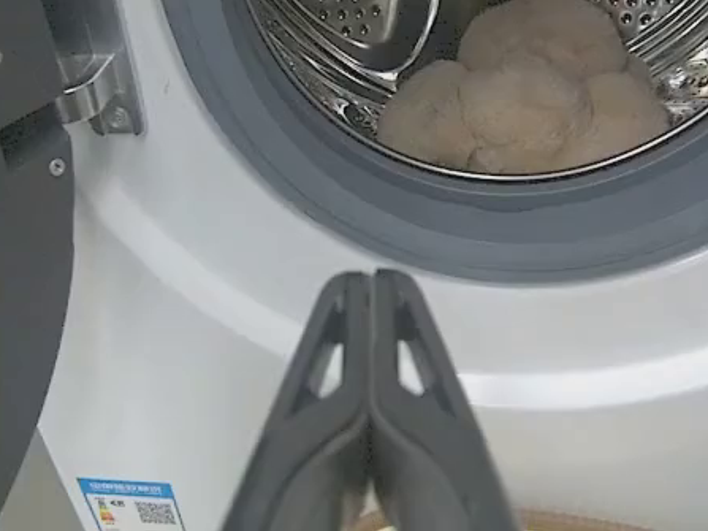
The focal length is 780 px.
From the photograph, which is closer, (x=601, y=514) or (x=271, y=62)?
(x=271, y=62)

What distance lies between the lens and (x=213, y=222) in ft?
1.39

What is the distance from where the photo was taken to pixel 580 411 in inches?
17.73

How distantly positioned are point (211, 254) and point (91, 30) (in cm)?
13.6

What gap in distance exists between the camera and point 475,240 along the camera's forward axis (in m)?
0.41

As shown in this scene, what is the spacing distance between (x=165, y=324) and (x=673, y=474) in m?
0.32

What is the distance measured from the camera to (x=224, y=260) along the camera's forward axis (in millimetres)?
438

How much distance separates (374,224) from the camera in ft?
1.35

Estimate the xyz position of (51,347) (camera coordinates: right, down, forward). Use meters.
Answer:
(-0.142, 0.038, 0.365)

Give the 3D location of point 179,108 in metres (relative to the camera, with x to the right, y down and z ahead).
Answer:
(-0.088, -0.078, 0.383)

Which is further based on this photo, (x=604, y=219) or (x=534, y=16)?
(x=534, y=16)

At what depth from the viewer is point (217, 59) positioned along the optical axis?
1.184 feet

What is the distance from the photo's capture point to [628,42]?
0.69 metres

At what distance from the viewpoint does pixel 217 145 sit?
1.293ft

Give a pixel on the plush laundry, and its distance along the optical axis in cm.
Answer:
(520, 100), 58.0 cm

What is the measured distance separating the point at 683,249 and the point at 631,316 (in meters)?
0.05

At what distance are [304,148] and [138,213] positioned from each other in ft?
0.32

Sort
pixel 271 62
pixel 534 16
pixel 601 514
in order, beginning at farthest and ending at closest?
pixel 534 16 → pixel 601 514 → pixel 271 62
